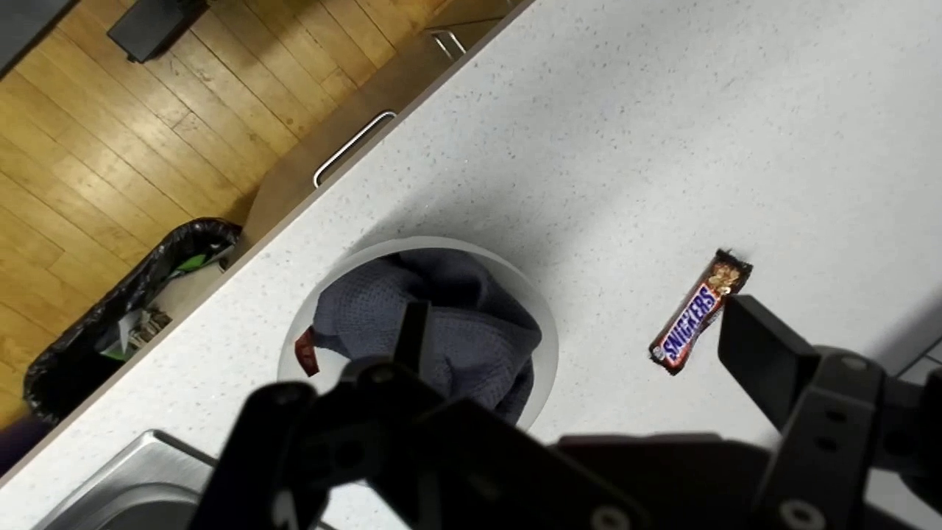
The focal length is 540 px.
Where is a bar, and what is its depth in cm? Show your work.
Position in the image: (692, 319)
Edge pixels: (661, 365), (737, 258)
Size in pixels = sqrt((737 - 661)**2 + (365 - 258)**2) = 131 px
True size ~ 12.4 cm
Distance from the camera = focal length * true size / size in pixels = 540 * 12.4 / 131 = 51.1 cm
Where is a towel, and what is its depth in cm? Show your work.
Position in the image: (486, 338)
Edge pixels: (319, 297), (535, 348)
Size in pixels = sqrt((535 - 319)**2 + (348 - 297)**2) = 222 px
True size ~ 15.4 cm
Distance from the camera = focal length * true size / size in pixels = 540 * 15.4 / 222 = 37.5 cm
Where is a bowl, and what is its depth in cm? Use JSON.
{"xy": [547, 346], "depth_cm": 40.5}
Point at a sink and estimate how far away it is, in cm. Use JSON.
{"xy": [122, 472], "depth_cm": 43.1}
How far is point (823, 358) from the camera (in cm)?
11.5
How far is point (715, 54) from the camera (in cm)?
44.7
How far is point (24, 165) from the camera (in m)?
1.093
